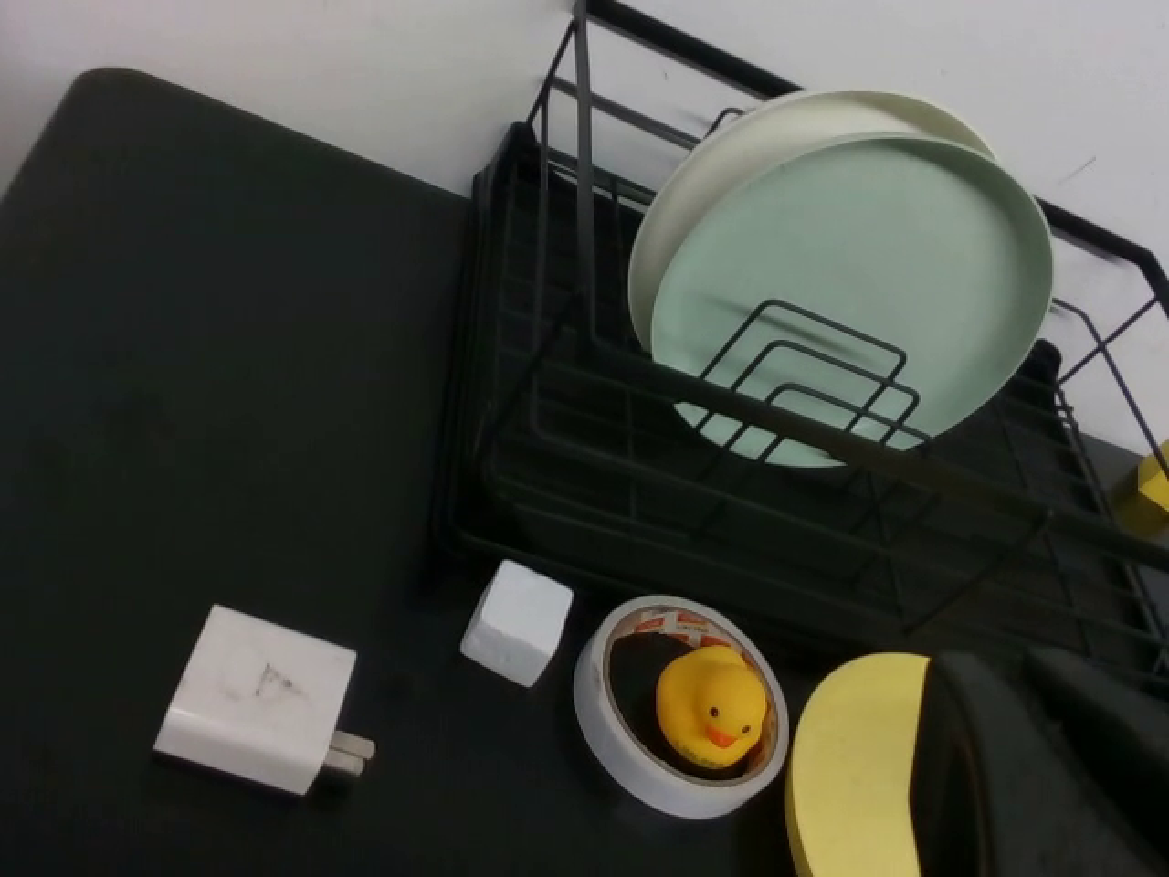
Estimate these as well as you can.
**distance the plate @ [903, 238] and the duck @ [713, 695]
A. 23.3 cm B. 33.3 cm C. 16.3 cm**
A

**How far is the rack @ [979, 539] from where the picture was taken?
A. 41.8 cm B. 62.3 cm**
B

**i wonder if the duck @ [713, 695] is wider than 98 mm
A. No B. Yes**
A

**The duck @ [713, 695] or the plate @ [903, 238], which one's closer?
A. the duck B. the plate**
A

